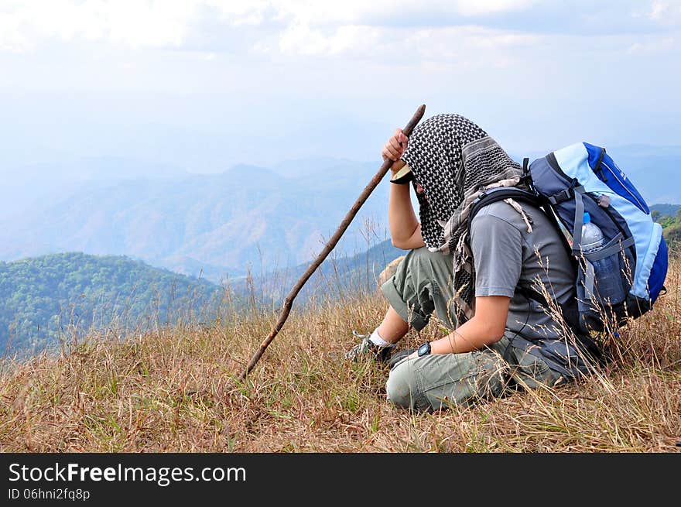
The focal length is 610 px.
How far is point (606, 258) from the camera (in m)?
2.57
